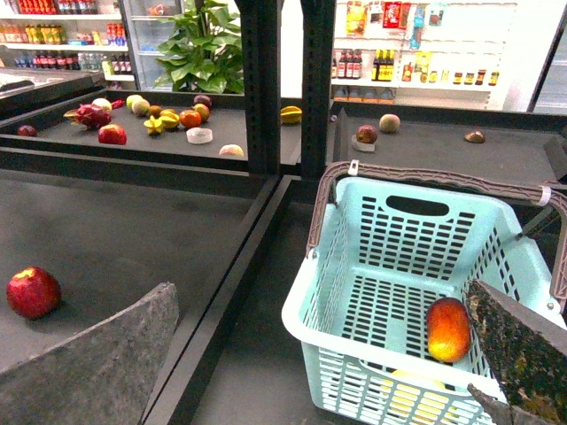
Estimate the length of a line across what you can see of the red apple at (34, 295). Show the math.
Actual size ~ 8.9 cm
Endpoints: (20, 270), (45, 314)
Size in pixels = sqrt((45 - 20)**2 + (314 - 270)**2) = 51 px
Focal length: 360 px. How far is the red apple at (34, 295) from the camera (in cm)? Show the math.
Distance from the camera = focal length * actual size / size in pixels = 360 * 8.9 / 51 = 62.8 cm
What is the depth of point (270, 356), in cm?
55.8
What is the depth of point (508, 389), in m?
0.083
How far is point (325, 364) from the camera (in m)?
0.394
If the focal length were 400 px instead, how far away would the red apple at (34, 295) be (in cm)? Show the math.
Distance from the camera = focal length * actual size / size in pixels = 400 * 8.9 / 51 = 69.8 cm
